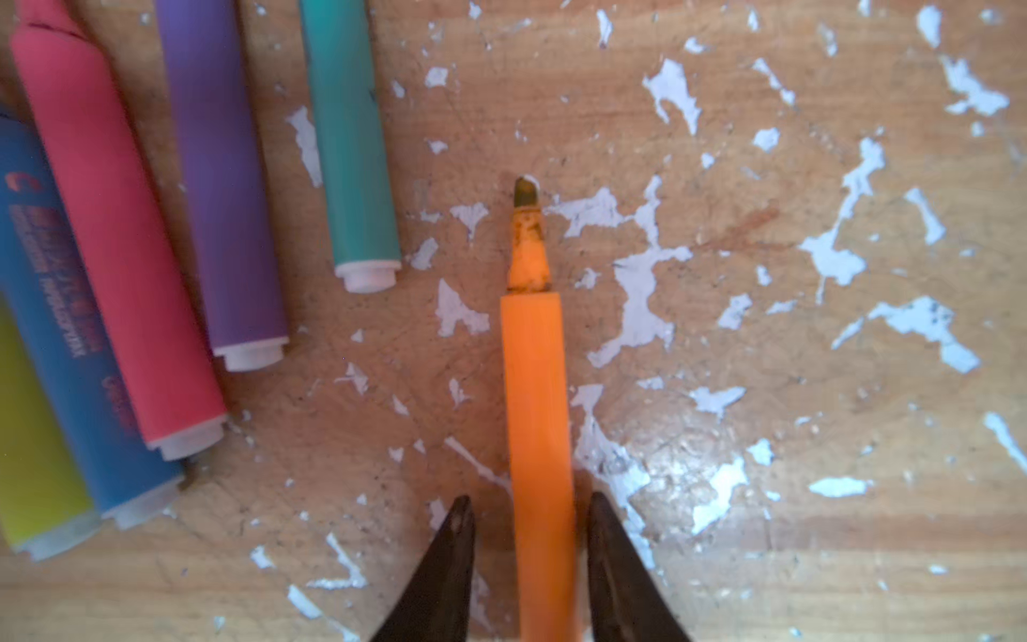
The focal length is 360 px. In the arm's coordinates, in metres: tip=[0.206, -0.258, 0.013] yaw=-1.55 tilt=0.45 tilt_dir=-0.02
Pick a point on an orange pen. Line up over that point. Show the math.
Orange pen: at (529, 308)
Where the gripper would land: (519, 517)
Gap right in the image ≈ 0.002 m
Gap up in the image ≈ 0.051 m
Image right, in the arm's axes = (cos(yaw), sin(yaw)) = (cos(-1.55), sin(-1.55)) = (0.021, -1.000)
Image up, in the arm's axes = (-sin(yaw), cos(yaw)) = (1.000, 0.021)
Move = gap right · image right + gap up · image up = 0.002 · (0.021, -1.000) + 0.051 · (1.000, 0.021) = (0.051, -0.001) m
New position = tip + move = (0.206, -0.258) + (0.051, -0.001) = (0.257, -0.259) m
Length of the move = √(0.051² + (-0.001)²) = 0.051 m
Already lined up (within 0.02 m)? 0.051 ≥ 0.02, so no
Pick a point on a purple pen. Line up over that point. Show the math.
Purple pen: at (222, 170)
Where the gripper would land: (519, 517)
Gap right in the image ≈ -0.071 m
Gap up in the image ≈ 0.083 m
Image right, in the arm's axes = (cos(yaw), sin(yaw)) = (cos(-1.55), sin(-1.55)) = (0.021, -1.000)
Image up, in the arm's axes = (-sin(yaw), cos(yaw)) = (1.000, 0.021)
Move = gap right · image right + gap up · image up = -0.071 · (0.021, -1.000) + 0.083 · (1.000, 0.021) = (0.082, 0.073) m
New position = tip + move = (0.206, -0.258) + (0.082, 0.073) = (0.288, -0.185) m
Length of the move = √(0.082² + 0.073²) = 0.110 m
Already lined up (within 0.02 m)? 0.110 ≥ 0.02, so no
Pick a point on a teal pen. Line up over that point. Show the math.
Teal pen: at (340, 68)
Where the gripper would land: (519, 517)
Gap right in the image ≈ -0.043 m
Gap up in the image ≈ 0.105 m
Image right, in the arm's axes = (cos(yaw), sin(yaw)) = (cos(-1.55), sin(-1.55)) = (0.021, -1.000)
Image up, in the arm's axes = (-sin(yaw), cos(yaw)) = (1.000, 0.021)
Move = gap right · image right + gap up · image up = -0.043 · (0.021, -1.000) + 0.105 · (1.000, 0.021) = (0.104, 0.045) m
New position = tip + move = (0.206, -0.258) + (0.104, 0.045) = (0.310, -0.213) m
Length of the move = √(0.104² + 0.045²) = 0.113 m
Already lined up (within 0.02 m)? 0.113 ≥ 0.02, so no
